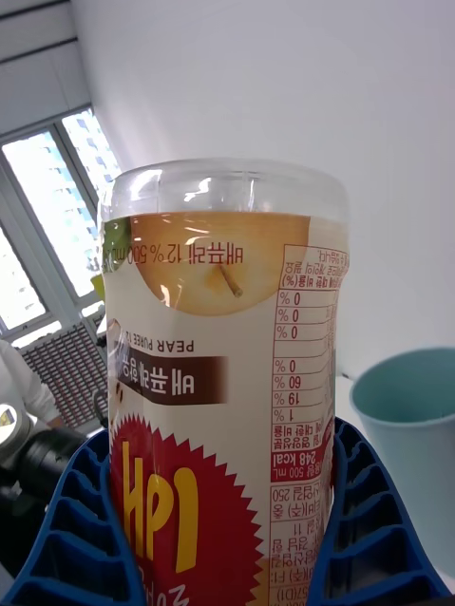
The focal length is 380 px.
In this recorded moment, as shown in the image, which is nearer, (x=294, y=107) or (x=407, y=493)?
(x=407, y=493)

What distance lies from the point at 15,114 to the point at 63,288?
1.359 m

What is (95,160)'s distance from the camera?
9.756 feet

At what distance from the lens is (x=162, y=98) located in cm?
129.0

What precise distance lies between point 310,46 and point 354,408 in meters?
0.560

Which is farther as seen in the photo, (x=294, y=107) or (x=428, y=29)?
(x=294, y=107)

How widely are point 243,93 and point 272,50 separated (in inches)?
6.09

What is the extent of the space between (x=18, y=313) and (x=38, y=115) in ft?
5.125

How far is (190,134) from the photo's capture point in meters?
1.206

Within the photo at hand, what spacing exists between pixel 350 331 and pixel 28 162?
3.062 metres

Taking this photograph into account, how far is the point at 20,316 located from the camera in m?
3.065

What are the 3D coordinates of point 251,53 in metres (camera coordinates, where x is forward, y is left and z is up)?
(0.745, -0.048, 0.500)

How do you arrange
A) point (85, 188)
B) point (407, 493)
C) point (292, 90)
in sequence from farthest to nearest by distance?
point (85, 188)
point (292, 90)
point (407, 493)

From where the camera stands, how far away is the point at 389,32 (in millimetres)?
469

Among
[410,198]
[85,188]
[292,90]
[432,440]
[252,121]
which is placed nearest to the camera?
[432,440]

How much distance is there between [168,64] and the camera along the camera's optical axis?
1.130 m

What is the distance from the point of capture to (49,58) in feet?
8.538

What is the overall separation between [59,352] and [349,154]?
7.902 ft

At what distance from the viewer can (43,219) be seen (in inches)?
121.09

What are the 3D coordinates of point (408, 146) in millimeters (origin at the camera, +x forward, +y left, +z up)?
(512, -249, 215)

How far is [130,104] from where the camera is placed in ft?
5.478

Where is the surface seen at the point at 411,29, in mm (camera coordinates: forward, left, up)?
(444, -219, 324)

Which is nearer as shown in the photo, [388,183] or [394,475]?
[394,475]
